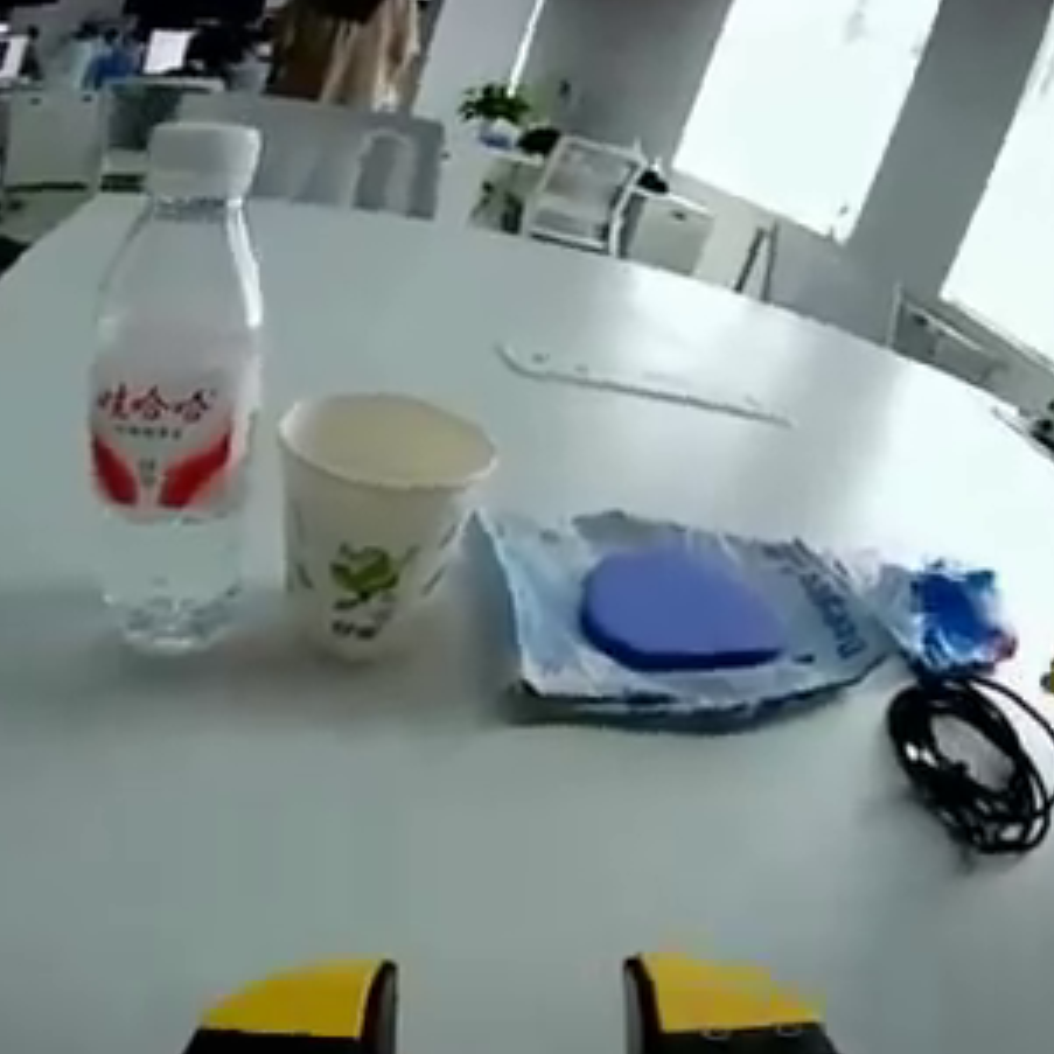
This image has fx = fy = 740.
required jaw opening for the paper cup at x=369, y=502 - 2.3 in
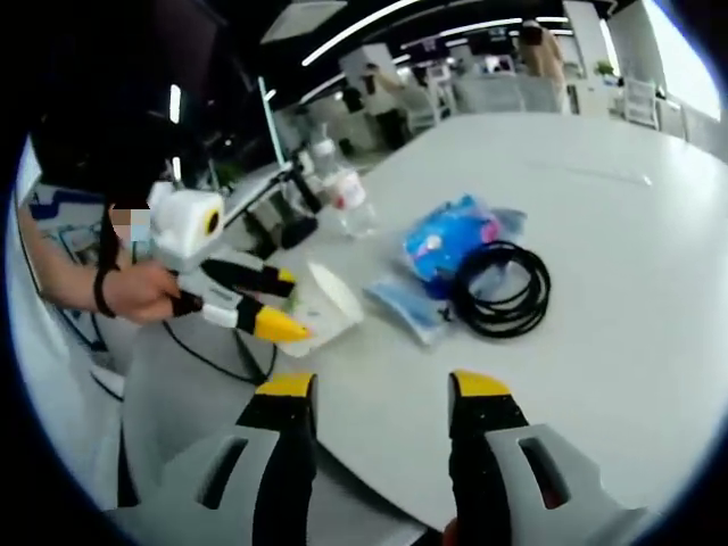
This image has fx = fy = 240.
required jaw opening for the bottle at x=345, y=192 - 2.2 in
